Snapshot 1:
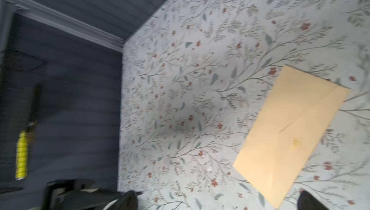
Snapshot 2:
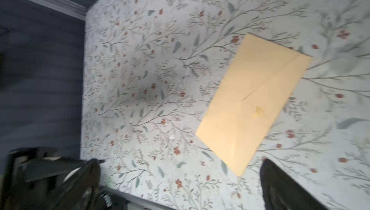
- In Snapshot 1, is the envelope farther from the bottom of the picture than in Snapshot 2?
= no
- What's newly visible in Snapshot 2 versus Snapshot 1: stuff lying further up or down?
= down
